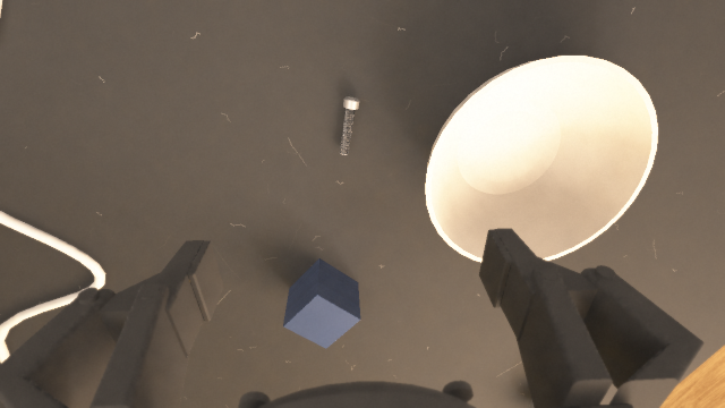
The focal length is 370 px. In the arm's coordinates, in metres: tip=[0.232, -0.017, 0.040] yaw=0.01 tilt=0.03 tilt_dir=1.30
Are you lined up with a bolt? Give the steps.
Bolt: at (348, 122)
Going straight down, the gripper lands at: (345, 135)
Error right in the image ≈ 0.001 m
Error up in the image ≈ 0.007 m
Image right, in the arm's axes = (cos(yaw), sin(yaw)) = (cos(0.01), sin(0.01)) = (1.000, 0.010)
Image up, in the arm's axes = (-sin(yaw), cos(yaw)) = (-0.010, 1.000)
Move = error right × image right + error up × image up = 0.001 × (1.000, 0.010) + 0.007 × (-0.010, 1.000) = (0.001, 0.007) m
New position = tip + move = (0.232, -0.017) + (0.001, 0.007) = (0.233, -0.010) m
Length of the move = √(0.001² + 0.007²) = 0.007 m
Lined up (within 0.02 m)? 0.007 < 0.02, so yes
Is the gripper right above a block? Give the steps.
Block: at (322, 304)
Going straight down, the gripper lands at: (345, 135)
Error right in the image ≈ -0.020 m
Error up in the image ≈ -0.110 m
Image right, in the arm's axes = (cos(yaw), sin(yaw)) = (cos(0.01), sin(0.01)) = (1.000, 0.010)
Image up, in the arm's axes = (-sin(yaw), cos(yaw)) = (-0.010, 1.000)
Move = error right × image right + error up × image up = -0.020 × (1.000, 0.010) + (-0.110) × (-0.010, 1.000) = (-0.019, -0.110) m
New position = tip + move = (0.232, -0.017) + (-0.019, -0.110) = (0.213, -0.127) m
Length of the move = √((-0.019)² + (-0.110)²) = 0.112 m
Lined up (within 0.02 m)? 0.112 ≥ 0.02, so no
